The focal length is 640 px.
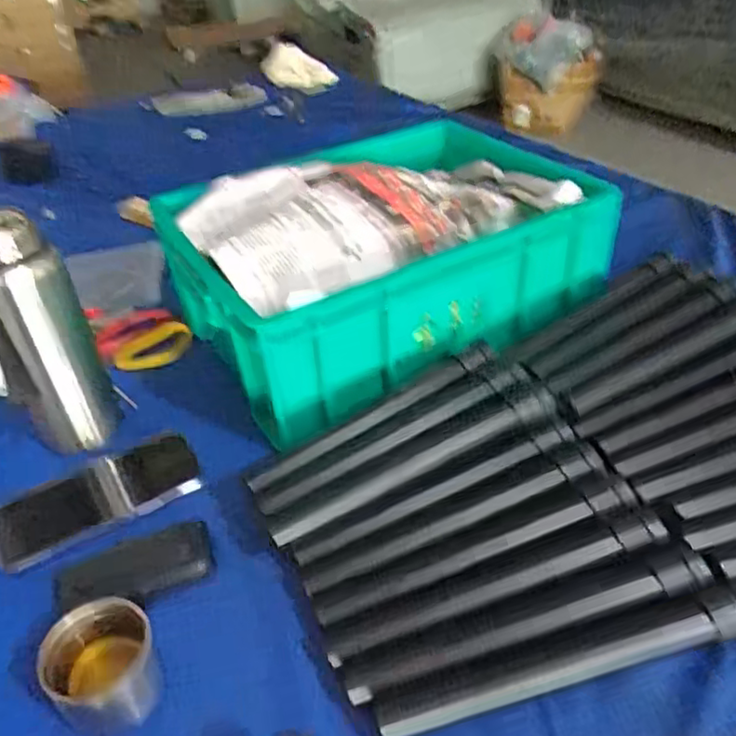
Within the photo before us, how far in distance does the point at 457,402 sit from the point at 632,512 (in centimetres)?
15.5

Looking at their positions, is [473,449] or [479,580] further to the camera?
[473,449]

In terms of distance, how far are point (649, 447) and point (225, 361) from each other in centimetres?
41.1

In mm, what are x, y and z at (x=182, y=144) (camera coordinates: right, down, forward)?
(-410, -496, 1395)

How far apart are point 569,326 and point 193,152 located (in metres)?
1.079

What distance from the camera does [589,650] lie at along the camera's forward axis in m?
0.398

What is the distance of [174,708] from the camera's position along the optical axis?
1.348ft

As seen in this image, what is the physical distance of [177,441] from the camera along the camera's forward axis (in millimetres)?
580

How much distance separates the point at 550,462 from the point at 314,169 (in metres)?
0.396

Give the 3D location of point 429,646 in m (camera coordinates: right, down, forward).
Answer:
(0.039, 0.175, 0.410)

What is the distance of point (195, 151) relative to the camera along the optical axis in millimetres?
1400

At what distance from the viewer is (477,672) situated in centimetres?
39.4

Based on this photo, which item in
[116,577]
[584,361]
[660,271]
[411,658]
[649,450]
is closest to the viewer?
[411,658]

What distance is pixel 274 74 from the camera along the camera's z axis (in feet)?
4.715

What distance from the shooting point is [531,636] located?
40.8cm

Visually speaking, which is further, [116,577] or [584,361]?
[584,361]

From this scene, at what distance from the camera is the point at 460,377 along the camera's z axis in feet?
1.816

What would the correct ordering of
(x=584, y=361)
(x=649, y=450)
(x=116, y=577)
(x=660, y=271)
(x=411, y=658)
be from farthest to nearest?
1. (x=660, y=271)
2. (x=584, y=361)
3. (x=649, y=450)
4. (x=116, y=577)
5. (x=411, y=658)

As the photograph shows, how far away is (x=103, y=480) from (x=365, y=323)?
0.867 feet

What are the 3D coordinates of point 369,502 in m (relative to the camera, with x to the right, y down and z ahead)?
(0.002, 0.100, 0.478)

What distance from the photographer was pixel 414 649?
40.9cm

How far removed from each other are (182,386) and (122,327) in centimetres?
14.1
